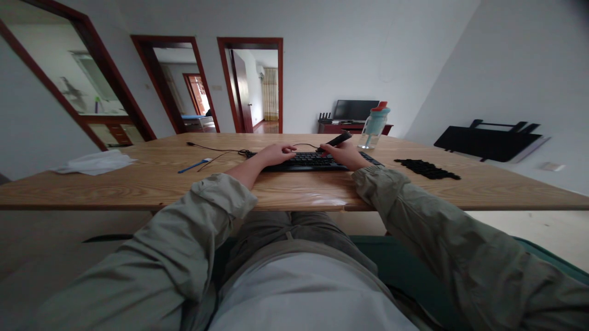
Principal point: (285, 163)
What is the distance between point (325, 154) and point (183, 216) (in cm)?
34.9

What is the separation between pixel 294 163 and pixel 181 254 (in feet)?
1.119

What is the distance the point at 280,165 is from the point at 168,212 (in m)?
0.283

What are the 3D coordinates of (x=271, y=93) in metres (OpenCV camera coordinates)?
(-0.529, -3.472, 5.344)

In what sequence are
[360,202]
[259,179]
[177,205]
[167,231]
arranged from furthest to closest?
[259,179]
[360,202]
[177,205]
[167,231]

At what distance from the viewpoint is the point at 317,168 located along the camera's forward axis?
424 millimetres

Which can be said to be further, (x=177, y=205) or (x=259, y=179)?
(x=259, y=179)

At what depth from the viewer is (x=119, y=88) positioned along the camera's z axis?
5.762ft

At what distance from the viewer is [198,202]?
0.214 metres

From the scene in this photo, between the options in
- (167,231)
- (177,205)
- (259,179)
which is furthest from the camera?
(259,179)

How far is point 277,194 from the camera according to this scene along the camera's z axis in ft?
1.018

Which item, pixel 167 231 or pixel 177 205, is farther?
pixel 177 205

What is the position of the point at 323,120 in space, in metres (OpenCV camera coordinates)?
(0.673, -1.014, 2.523)

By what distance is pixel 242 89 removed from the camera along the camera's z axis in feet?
8.446

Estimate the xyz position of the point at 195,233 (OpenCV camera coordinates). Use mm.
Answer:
(-123, 127, 195)

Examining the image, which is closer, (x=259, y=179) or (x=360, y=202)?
(x=360, y=202)

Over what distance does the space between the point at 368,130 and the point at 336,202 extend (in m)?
0.493

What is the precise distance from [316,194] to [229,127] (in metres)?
2.877

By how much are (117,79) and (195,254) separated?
9.415 ft

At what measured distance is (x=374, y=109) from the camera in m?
0.559

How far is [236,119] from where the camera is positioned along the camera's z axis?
2710mm

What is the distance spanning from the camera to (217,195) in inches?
8.72

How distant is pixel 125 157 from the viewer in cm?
50.0
